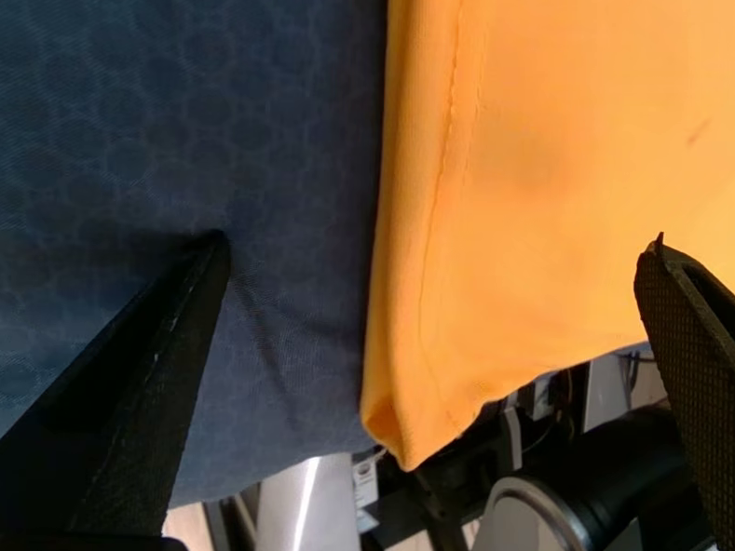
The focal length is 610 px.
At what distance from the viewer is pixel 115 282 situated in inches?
4.10

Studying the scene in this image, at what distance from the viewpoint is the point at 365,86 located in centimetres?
10.7

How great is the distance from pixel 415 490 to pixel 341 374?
0.562 m

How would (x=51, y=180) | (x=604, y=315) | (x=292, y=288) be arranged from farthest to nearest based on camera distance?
(x=604, y=315)
(x=292, y=288)
(x=51, y=180)

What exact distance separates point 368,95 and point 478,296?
0.192 feet

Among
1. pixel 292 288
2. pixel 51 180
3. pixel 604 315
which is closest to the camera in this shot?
pixel 51 180

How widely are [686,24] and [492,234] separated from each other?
0.064m

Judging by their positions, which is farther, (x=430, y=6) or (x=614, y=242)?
(x=614, y=242)

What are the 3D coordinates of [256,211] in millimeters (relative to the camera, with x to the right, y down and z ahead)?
(-20, -11, 109)

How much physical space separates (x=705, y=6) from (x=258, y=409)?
0.456 ft

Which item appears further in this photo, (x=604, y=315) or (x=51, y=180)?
(x=604, y=315)

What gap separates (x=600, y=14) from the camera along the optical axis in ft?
0.400

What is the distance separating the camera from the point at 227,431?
14.6 centimetres

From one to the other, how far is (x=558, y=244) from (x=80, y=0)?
0.368ft

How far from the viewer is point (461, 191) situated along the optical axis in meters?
0.126

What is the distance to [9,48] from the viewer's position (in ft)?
0.271

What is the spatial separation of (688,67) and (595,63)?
3.0cm

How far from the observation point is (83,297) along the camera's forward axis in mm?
102

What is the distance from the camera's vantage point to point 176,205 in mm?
102

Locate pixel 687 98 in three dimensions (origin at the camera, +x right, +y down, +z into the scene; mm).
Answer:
(77, -43, 143)

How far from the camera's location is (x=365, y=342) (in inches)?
5.42

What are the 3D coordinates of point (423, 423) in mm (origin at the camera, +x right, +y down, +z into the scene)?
(14, 36, 149)
